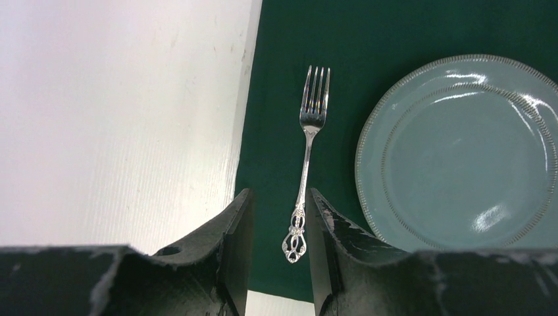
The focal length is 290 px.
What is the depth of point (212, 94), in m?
0.310
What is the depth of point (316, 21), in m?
0.296
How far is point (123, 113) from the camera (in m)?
0.317
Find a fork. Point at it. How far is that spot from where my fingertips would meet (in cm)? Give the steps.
Where the fingertips would meet: at (279, 194), depth ≈ 14.9 cm
Fork: at (307, 158), depth ≈ 30.0 cm
Ahead = object depth - fingertip depth = 30.0 - 14.9 = 15.1 cm
Right of the fingertips ≈ 2.7 cm
Down from the fingertips ≈ -1.9 cm
Straight-line distance = √(ahead² + right² + down²) = √(15.1² + 2.7² + (-1.9)²) = 15.5 cm
